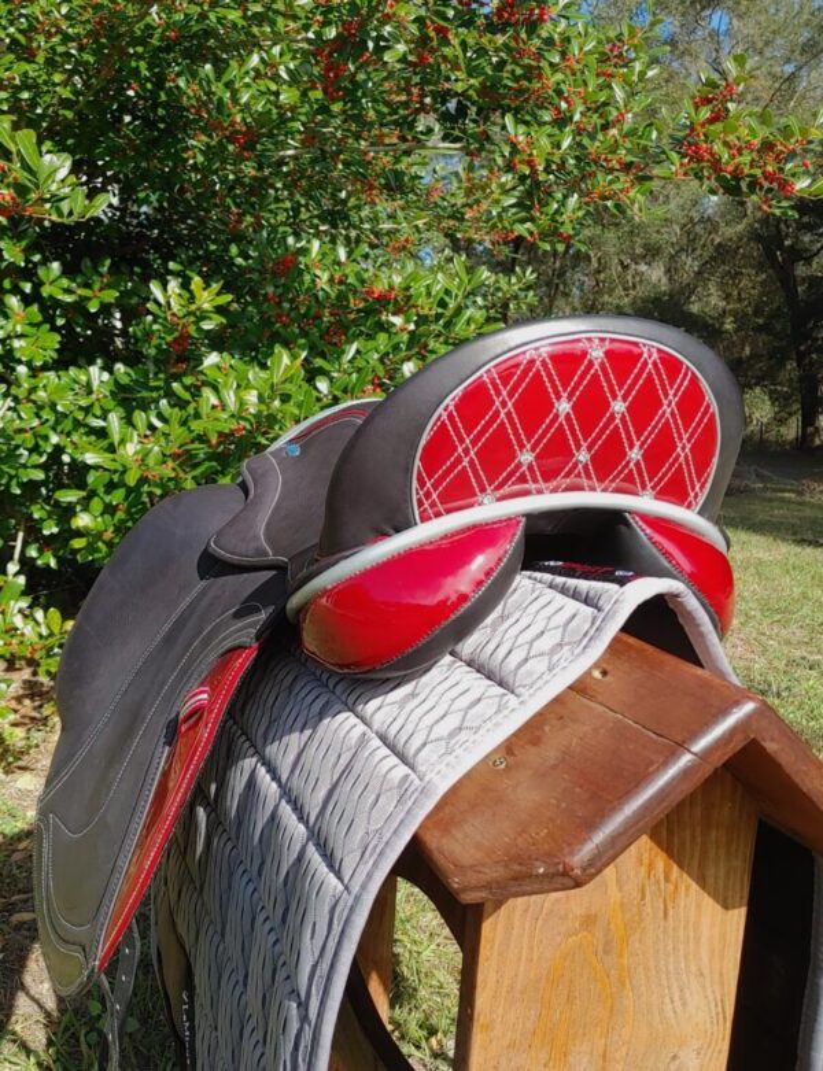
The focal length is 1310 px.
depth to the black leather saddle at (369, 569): 0.982 meters
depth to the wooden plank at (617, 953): 1.002 meters
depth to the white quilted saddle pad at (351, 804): 0.971 meters
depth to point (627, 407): 0.992 meters
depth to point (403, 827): 0.899 meters
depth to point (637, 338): 0.984 meters
